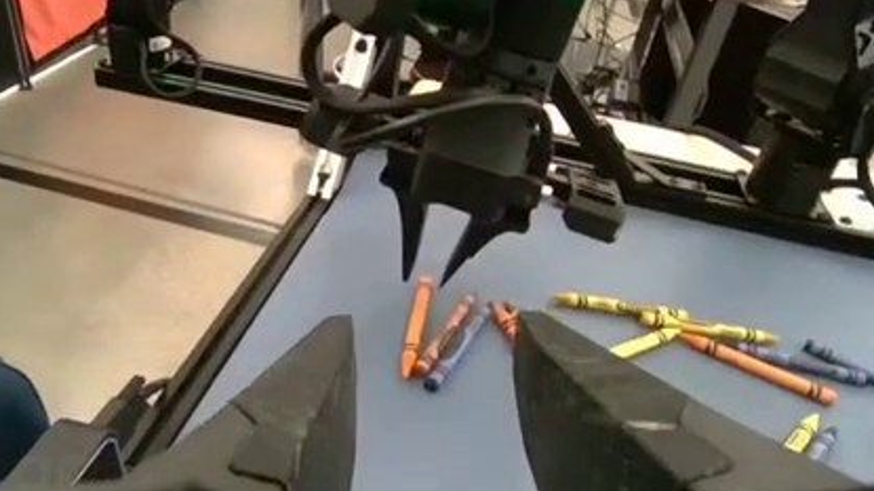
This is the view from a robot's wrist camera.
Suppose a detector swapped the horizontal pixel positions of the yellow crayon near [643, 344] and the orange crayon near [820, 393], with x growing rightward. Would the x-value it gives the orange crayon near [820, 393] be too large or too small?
too small
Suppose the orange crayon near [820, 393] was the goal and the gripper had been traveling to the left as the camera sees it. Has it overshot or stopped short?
overshot
